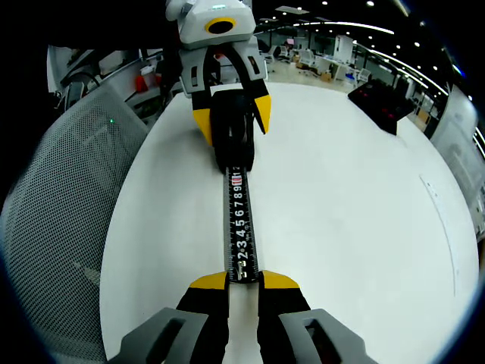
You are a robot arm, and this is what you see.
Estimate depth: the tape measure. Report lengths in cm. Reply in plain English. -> Around 11.2 cm.
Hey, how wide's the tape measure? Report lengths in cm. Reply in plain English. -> My estimate is 2.5 cm.
